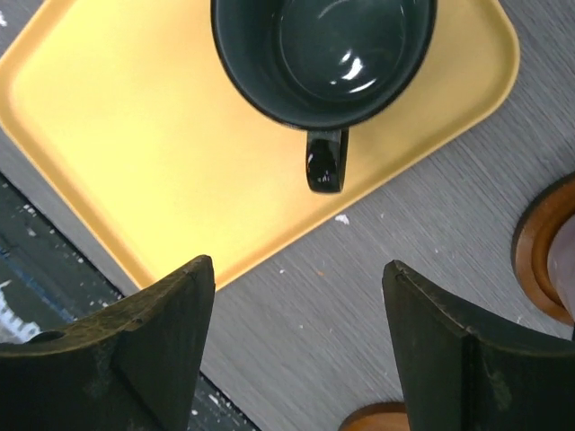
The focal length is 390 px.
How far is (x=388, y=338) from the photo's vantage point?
292mm

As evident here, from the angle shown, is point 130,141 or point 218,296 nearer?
point 130,141

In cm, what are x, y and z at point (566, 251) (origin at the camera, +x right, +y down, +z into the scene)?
(15.7, 2.0, 20.9)

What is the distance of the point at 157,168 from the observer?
0.290m

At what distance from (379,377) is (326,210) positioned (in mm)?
147

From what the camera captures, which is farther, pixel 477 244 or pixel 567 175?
pixel 477 244

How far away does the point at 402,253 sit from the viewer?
26.8cm

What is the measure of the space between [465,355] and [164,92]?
25.6 centimetres

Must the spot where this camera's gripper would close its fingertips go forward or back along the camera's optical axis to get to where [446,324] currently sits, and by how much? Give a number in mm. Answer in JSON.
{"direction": "back", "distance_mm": 67}

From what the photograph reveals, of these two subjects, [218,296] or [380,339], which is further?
[218,296]

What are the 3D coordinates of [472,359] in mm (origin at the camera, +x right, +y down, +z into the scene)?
(34, 27, 69)

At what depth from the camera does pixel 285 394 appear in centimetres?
33.3

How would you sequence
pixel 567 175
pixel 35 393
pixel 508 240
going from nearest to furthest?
pixel 35 393 → pixel 567 175 → pixel 508 240

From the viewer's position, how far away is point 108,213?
0.313 m

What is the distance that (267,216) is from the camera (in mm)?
281

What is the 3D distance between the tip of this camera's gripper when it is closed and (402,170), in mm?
123

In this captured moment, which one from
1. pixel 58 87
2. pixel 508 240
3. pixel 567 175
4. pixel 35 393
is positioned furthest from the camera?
pixel 58 87

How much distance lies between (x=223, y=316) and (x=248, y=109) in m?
0.168

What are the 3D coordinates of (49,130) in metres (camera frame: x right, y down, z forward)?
(-0.180, -0.064, 0.301)

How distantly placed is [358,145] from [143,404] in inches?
7.89

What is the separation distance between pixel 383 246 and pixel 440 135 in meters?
0.084

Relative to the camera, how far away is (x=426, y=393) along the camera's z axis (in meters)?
0.096

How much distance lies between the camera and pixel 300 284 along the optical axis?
0.295 meters

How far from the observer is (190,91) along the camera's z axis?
26.5 cm

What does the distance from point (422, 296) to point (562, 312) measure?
0.677 feet

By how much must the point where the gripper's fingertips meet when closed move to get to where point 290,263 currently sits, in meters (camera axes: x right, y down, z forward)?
(-0.001, 0.016, 0.143)

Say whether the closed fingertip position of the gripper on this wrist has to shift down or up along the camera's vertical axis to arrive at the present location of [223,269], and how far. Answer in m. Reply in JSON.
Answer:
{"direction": "down", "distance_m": 0.022}
